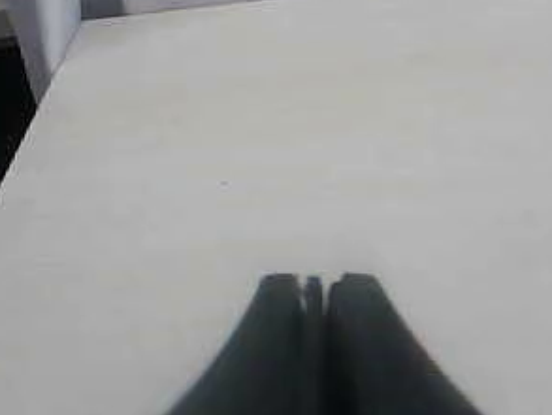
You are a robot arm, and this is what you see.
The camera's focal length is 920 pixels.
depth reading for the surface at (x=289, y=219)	467 millimetres.
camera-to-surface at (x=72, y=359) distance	416 millimetres.
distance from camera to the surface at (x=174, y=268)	453 millimetres.
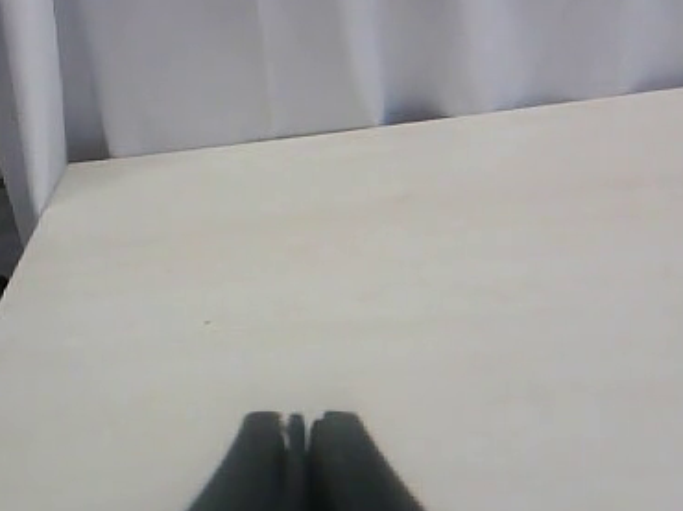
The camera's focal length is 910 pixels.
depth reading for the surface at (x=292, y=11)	642 millimetres.
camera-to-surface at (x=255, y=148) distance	681 millimetres.
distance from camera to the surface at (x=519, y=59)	665 millimetres.
